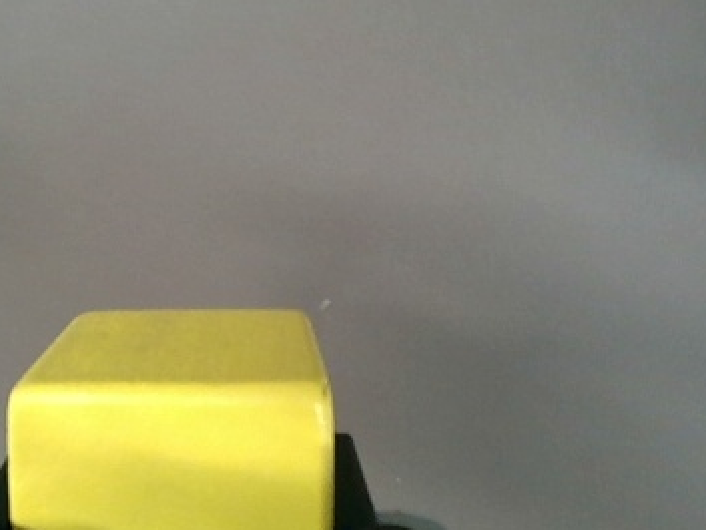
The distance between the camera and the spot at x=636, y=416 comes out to 41.9 centimetres.
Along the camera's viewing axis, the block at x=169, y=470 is 11.8 centimetres out.
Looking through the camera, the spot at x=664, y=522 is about 43.7 centimetres away.
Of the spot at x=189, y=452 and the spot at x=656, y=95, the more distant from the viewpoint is the spot at x=656, y=95.
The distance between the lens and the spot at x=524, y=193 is 38.0 centimetres.
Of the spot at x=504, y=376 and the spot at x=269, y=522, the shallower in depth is the spot at x=269, y=522.
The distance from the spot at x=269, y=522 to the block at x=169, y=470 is 1.7 centimetres.
